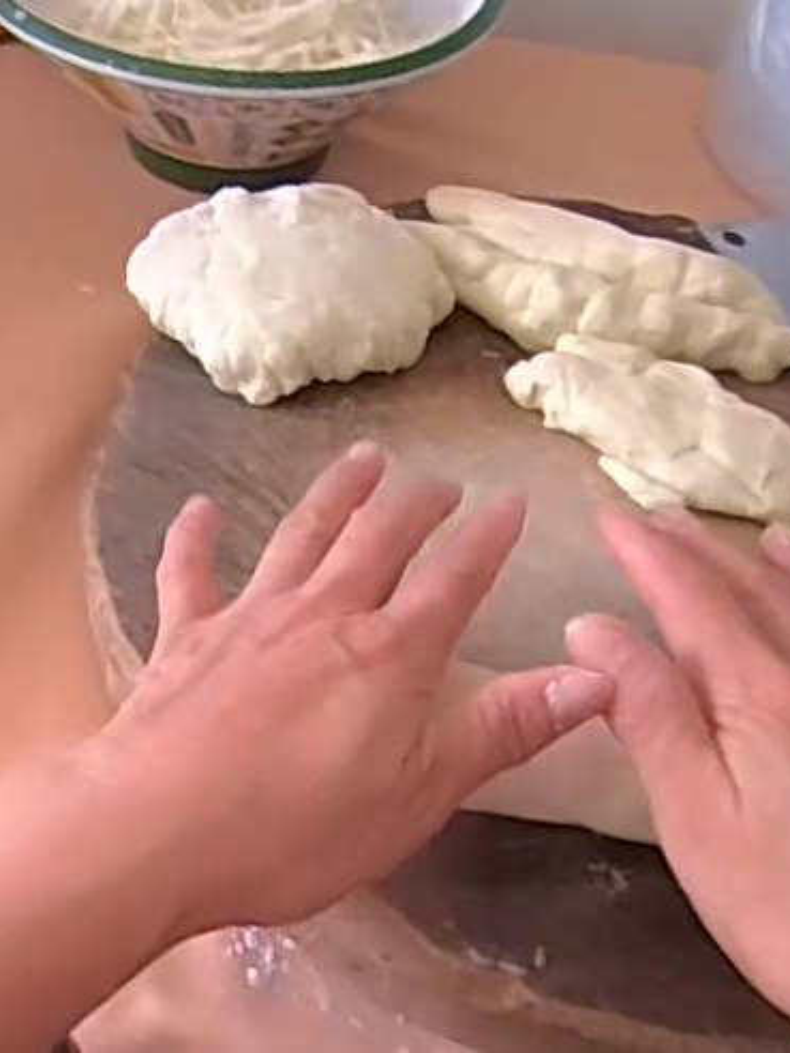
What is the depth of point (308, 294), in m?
0.432
